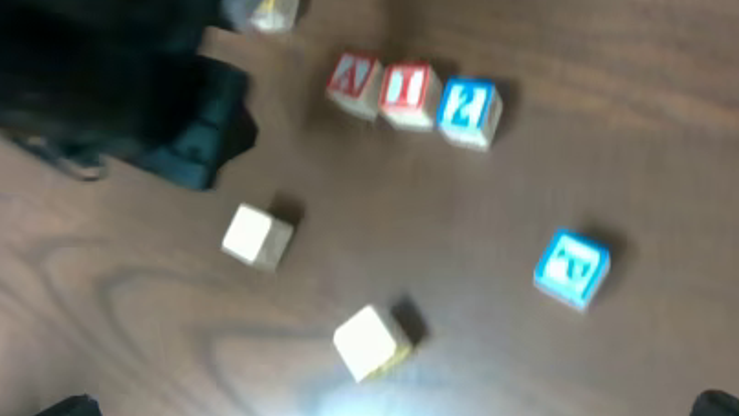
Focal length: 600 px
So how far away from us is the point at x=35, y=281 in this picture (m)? 0.515
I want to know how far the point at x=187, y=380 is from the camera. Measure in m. 0.426
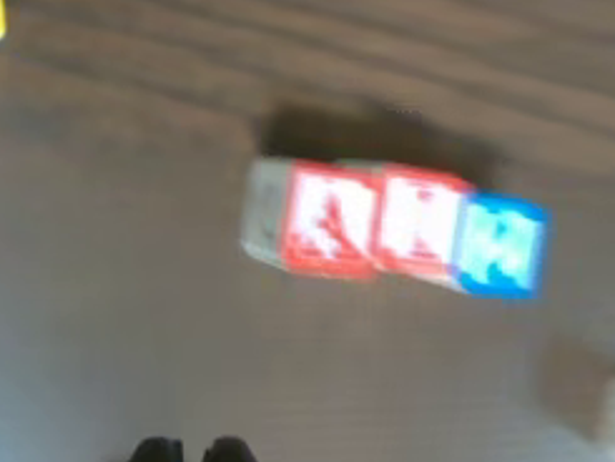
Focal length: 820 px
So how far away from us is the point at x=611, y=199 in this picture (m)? 0.335
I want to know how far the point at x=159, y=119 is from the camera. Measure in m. 0.247
